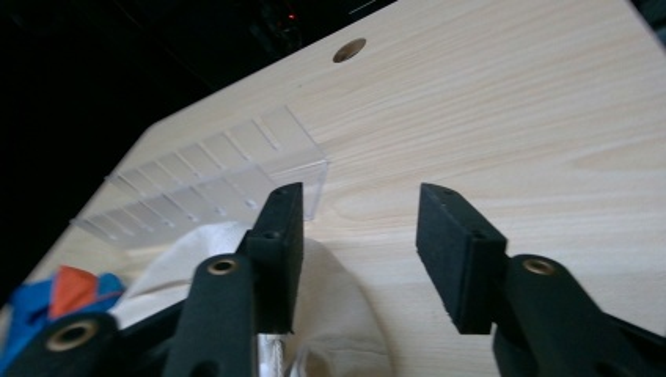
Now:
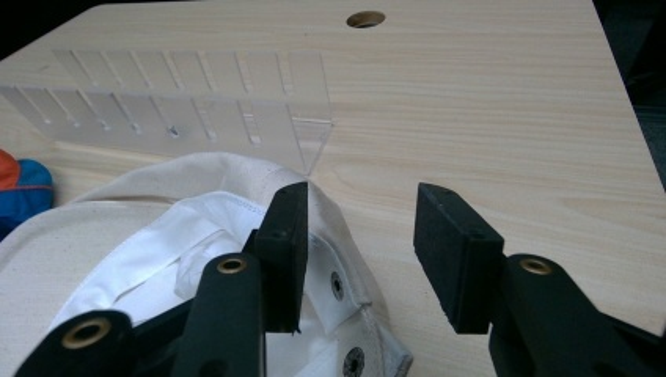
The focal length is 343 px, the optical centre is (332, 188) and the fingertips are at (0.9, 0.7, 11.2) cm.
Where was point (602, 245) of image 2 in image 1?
[632, 202]
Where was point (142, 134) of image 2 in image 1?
[175, 226]
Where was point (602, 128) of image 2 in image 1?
[608, 62]
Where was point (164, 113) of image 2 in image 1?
[179, 205]
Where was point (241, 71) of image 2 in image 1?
[235, 145]
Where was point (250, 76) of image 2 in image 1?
[244, 146]
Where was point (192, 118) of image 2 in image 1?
[200, 202]
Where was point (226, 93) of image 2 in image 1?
[232, 168]
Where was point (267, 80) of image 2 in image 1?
[258, 145]
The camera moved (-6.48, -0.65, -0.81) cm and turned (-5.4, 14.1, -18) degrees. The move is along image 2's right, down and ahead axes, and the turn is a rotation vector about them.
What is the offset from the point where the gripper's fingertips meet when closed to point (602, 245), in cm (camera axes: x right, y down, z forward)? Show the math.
Match in image 1: (632, 202)
Lens distortion: small
Corrected for the turn = (632, 202) rotated by (5.4, -14.1, 18) degrees = (496, 236)
Parallax in x = 496 − 602 = -106 px
Pixels from centre = 496 − 332 = 164 px
Depth = (focal length × move right − pixels from centre × move ahead) ÷ parallax = (343 × (-6.48) − 164 × (-0.81)) ÷ (-106) = (-2222.64 − (-132.84)) ÷ (-106) = -2089.8 ÷ (-106) = 19.7 cm
Right of the camera ≈ 15.7 cm
Down from the camera ≈ 3.4 cm
From the fingertips = (right, down, depth) − fingertips = (15.7, 3.4, 19.7) − (0.9, 0.7, 11.2) = (14.8, 2.7, 8.5) cm
Would closing now pinch that exact spot? no
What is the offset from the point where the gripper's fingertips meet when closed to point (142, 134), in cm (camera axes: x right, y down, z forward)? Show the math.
Match in image 1: (175, 226)
Lens distortion: small
Corrected for the turn = (175, 226) rotated by (5.4, -14.1, 18) degrees = (59, 124)
Parallax in x = 59 − 142 = -83 px
Pixels from centre = 59 − 332 = -273 px
Depth = (focal length × move right − pixels from centre × move ahead) ÷ parallax = (343 × (-6.48) − (-273) × (-0.81)) ÷ (-83) = (-2222.64 − 221.13) ÷ (-83) = -2443.77 ÷ (-83) = 29.4 cm
Right of the camera ≈ -16.5 cm
Down from the camera ≈ -4.7 cm
From the fingertips = (right, down, depth) − fingertips = (-16.5, -4.7, 29.4) − (0.9, 0.7, 11.2) = (-17.4, -5.4, 18.2) cm
Would closing now pinch that exact spot? no
